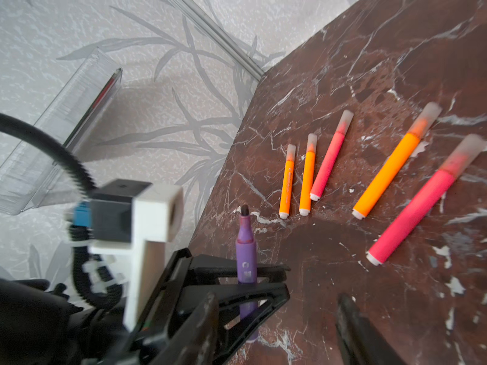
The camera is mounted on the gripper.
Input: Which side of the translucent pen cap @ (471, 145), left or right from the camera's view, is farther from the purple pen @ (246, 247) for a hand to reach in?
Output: right
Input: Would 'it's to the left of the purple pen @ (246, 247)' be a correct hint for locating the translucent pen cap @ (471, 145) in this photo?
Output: no
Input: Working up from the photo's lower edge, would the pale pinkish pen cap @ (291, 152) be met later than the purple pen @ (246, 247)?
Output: yes
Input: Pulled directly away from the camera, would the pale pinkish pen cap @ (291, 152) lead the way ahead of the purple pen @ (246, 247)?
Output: yes
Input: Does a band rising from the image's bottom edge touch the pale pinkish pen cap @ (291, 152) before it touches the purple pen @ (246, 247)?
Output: no
